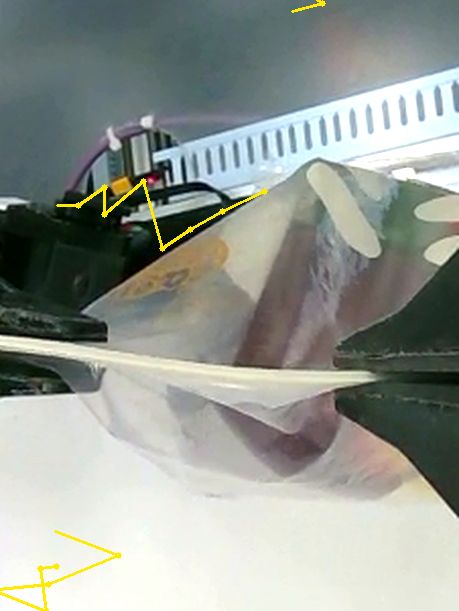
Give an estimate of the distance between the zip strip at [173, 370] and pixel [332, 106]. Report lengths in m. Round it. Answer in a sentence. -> As the crow flies, the zip strip at [173, 370] to pixel [332, 106] is 0.42 metres.
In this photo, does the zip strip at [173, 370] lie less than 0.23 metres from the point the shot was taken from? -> yes
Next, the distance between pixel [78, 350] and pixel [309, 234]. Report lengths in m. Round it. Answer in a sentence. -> Pixel [78, 350] and pixel [309, 234] are 0.07 metres apart.
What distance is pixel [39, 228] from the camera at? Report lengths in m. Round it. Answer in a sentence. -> By my estimate, pixel [39, 228] is 0.46 metres from the camera.
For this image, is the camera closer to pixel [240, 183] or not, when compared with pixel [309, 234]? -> no
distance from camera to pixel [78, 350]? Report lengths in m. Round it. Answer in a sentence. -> Measured from the camera, pixel [78, 350] is 0.14 metres away.
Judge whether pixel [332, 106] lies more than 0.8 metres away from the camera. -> no
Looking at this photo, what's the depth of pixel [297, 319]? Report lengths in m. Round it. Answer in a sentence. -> The distance from the camera to pixel [297, 319] comes out to 0.17 metres.
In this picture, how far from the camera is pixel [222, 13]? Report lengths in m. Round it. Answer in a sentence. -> From the lens, pixel [222, 13] is about 0.57 metres away.
